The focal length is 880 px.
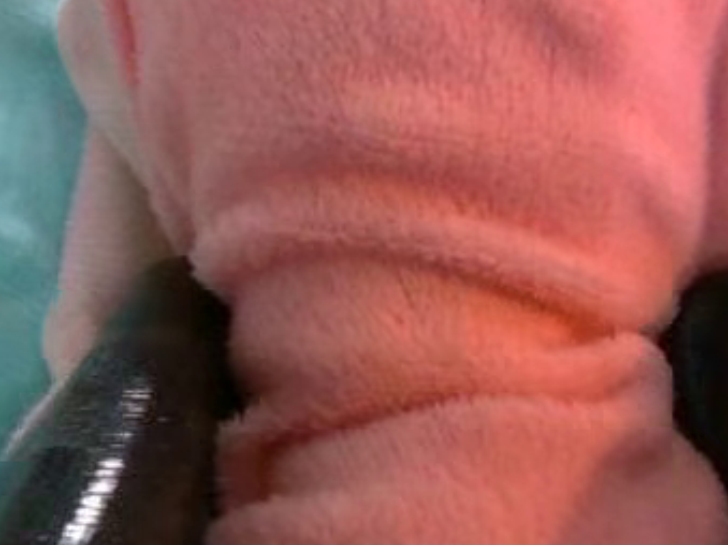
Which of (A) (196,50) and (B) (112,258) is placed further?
(B) (112,258)

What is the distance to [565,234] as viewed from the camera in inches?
2.86

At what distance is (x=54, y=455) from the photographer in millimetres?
65

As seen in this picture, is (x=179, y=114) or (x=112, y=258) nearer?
(x=179, y=114)

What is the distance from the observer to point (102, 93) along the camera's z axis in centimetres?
10.7

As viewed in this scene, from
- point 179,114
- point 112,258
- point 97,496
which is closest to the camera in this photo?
point 97,496

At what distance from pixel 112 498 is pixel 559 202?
0.135 ft

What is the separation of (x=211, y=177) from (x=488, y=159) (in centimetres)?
2.6

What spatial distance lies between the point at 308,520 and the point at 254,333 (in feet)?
0.058

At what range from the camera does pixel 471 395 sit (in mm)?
69

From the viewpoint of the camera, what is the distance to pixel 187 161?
8.5 cm

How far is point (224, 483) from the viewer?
0.077 metres

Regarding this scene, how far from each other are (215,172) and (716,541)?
5.4 cm

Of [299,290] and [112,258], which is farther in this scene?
[112,258]

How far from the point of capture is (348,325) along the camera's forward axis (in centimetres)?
7.1

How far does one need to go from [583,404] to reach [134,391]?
0.119ft

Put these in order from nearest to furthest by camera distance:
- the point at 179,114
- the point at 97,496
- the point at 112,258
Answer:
the point at 97,496 → the point at 179,114 → the point at 112,258

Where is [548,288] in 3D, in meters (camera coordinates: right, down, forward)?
(0.015, 0.001, 0.071)

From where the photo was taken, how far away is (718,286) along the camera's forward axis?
89mm

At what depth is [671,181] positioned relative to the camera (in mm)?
77

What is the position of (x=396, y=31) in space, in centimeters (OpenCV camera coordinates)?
(0.3, -1.9, 6.9)

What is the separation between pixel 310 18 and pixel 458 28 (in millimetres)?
12

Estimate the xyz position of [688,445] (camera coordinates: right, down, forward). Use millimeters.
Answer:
(30, 16, 79)
